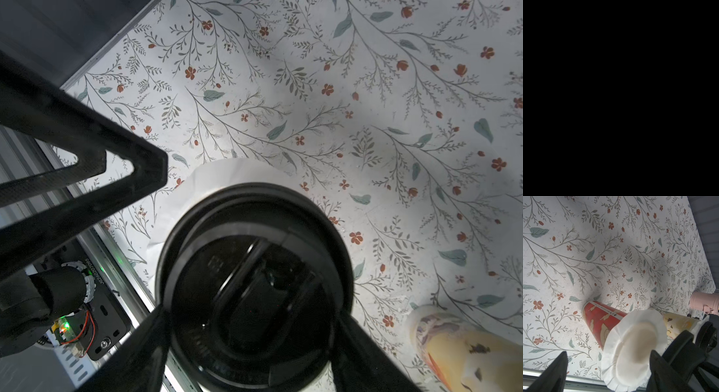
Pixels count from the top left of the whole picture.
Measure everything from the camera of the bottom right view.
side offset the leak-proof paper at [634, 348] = right 3.5 centimeters
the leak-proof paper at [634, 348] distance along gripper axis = 3.6 centimeters
